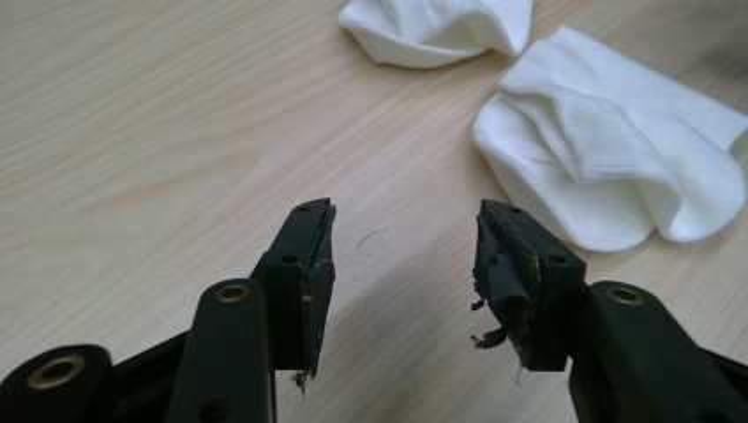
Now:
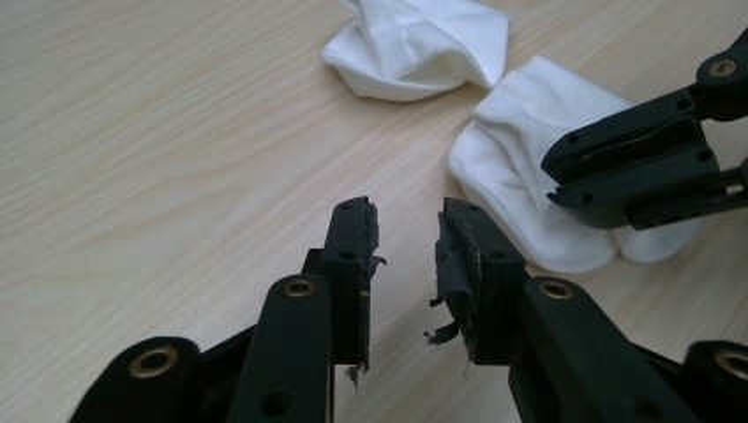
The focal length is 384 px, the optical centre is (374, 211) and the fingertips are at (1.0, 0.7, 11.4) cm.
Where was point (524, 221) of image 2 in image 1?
[557, 196]
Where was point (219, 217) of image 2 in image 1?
[232, 182]
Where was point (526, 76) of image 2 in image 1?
[553, 46]
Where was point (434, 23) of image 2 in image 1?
out of view
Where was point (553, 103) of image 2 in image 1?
[583, 72]
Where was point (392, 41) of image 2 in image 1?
[413, 4]
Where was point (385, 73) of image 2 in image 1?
[405, 37]
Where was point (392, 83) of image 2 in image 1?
[413, 47]
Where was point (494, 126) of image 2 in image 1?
[521, 97]
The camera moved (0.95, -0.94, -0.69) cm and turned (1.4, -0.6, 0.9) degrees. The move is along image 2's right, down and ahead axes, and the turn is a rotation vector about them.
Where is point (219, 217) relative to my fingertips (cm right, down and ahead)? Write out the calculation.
Match in image 1: (232, 182)
Lens distortion: small
Corrected for the turn = (232, 182) rotated by (-1.4, 0.6, -0.9) degrees = (236, 194)
Disparity in y = 194 - 217 = -23 px
Pixels from centre = 194 - 211 = -17 px
Depth = (focal length · move down - pixels from centre · move ahead) / disparity = (384 · (-0.94) - (-17) · (-0.69)) / (-23) = (-360.96 - 11.73) / (-23) = -372.69 / (-23) = 16.2 cm
Right of the camera = (x - centre x) · depth / focal length = (219 - 374) · 16.2 / 384 = -6.5 cm
Down from the camera = (y - centre y) · depth / focal length = (217 - 211) · 16.2 / 384 = 0.3 cm
From the fingertips = (right, down, depth) - fingertips = (-6.5, 0.3, 16.2) - (1.0, 0.7, 11.4) = (-7.5, -0.4, 4.8) cm
Would closing now pinch that exact spot? no
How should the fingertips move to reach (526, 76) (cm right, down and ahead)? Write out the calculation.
Match in image 1: (553, 46)
Lens distortion: small
Corrected for the turn = (553, 46) rotated by (-1.4, 0.6, -0.9) degrees = (554, 53)
Disparity in x = 554 - 526 = 28 px
Pixels from centre = 554 - 374 = 180 px
Depth = (focal length · move right - pixels from centre · move ahead) / disparity = (384 · 0.95 - 180 · (-0.69)) / 28 = (364.8 - (-124.2)) / 28 = 489 / 28 = 17.5 cm
Right of the camera = (x - centre x) · depth / focal length = (526 - 374) · 17.5 / 384 = 6.9 cm
Down from the camera = (y - centre y) · depth / focal length = (76 - 211) · 17.5 / 384 = -6.2 cm
From the fingertips = (right, down, depth) - fingertips = (6.9, -6.2, 17.5) - (1.0, 0.7, 11.4) = (5.9, -6.9, 6.1) cm
Would closing now pinch that exact spot? no
